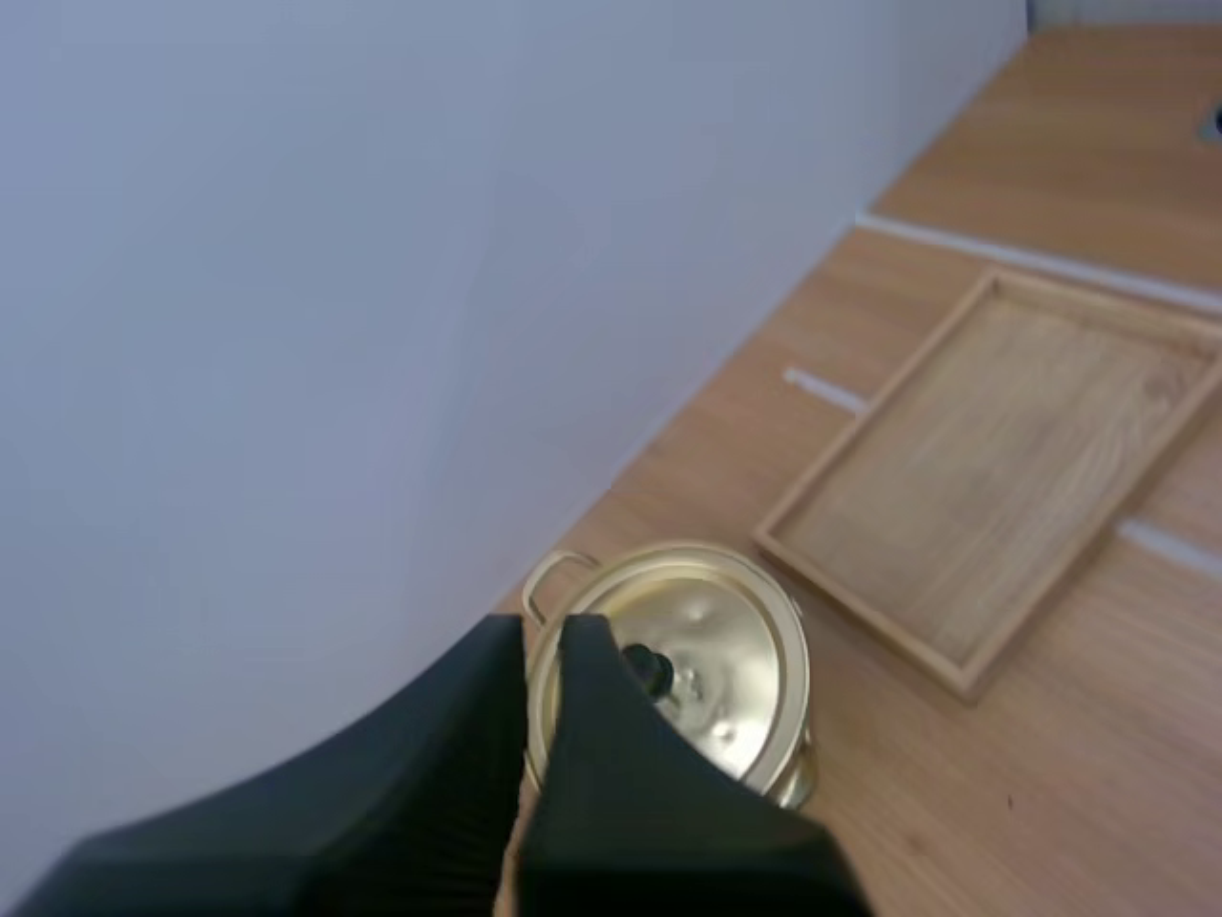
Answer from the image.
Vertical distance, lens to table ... 0.43 meters
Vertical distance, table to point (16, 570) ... 0.28 meters
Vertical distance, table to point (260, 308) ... 0.29 meters
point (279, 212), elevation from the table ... 0.31 meters
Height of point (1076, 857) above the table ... 0.00 meters
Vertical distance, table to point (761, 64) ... 0.18 meters
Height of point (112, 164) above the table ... 0.37 meters
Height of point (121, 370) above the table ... 0.31 meters
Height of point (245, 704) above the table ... 0.11 meters
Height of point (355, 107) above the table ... 0.33 meters
